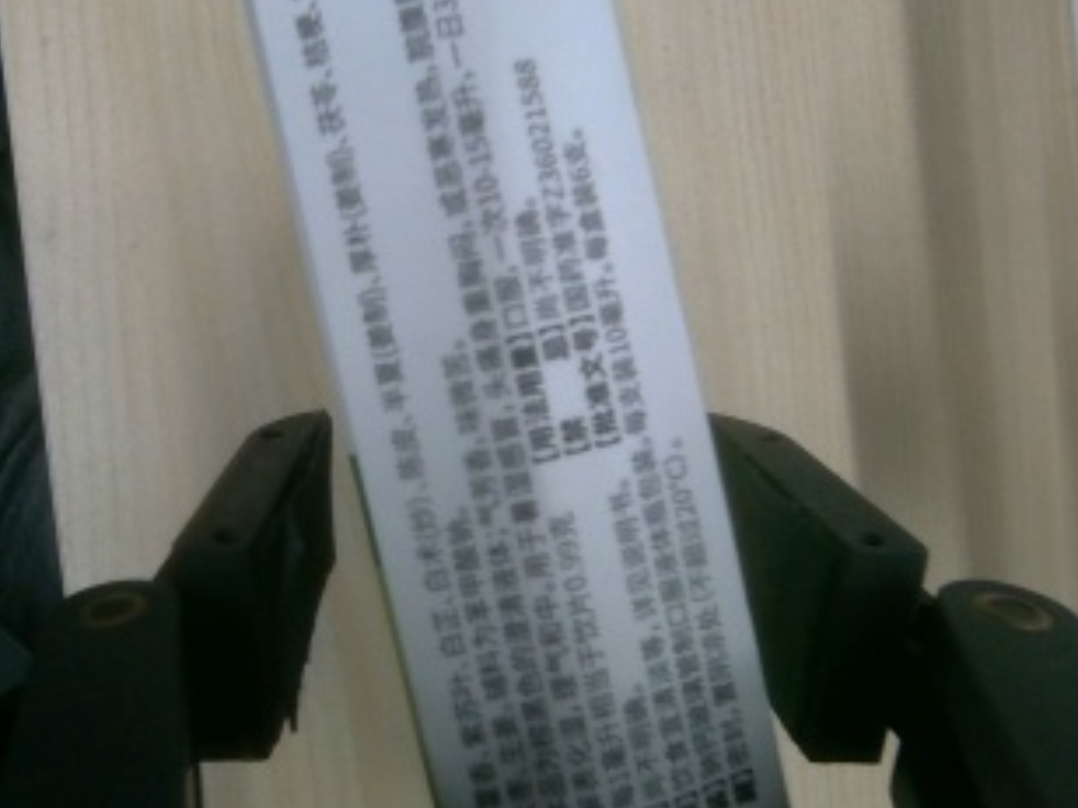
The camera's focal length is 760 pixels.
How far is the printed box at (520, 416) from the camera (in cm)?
5.9
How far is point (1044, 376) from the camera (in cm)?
15.9
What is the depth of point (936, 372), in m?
0.16
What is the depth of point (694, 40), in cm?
15.2
